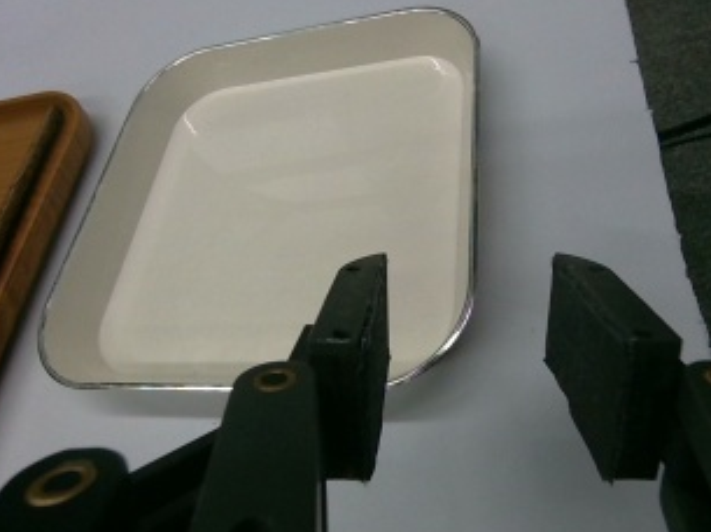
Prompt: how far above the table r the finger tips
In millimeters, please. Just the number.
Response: 41

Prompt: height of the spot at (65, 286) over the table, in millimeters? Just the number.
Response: 15

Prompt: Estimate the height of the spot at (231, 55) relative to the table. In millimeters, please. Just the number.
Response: 15

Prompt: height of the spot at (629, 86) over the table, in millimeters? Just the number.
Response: 0

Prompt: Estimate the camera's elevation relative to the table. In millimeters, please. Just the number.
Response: 143

